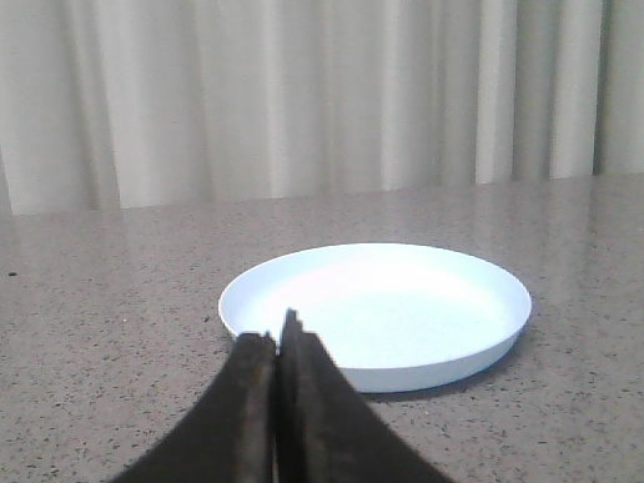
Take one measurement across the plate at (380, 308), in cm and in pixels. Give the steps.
Real size ~ 17.4 cm
Edges: (220, 318), (529, 318)
Size in the image = 529 - 220 = 309 px
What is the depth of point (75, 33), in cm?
67.4
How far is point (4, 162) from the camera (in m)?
0.707
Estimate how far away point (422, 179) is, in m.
0.718
